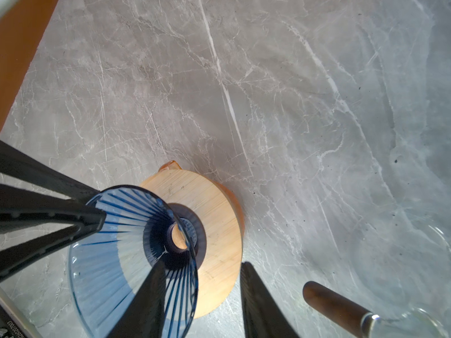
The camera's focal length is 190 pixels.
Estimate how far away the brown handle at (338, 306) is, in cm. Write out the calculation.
Real span ≈ 2.1 cm
Opposite edges: (331, 320), (344, 297)
Span in the image = sqrt((344 - 331)^2 + (320 - 297)^2) = 26 px
Depth = focal length * real span / span in the image = 190 * 2.1 / 26 = 15.3 cm
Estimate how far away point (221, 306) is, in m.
0.247
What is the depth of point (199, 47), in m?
0.294
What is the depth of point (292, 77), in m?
0.253
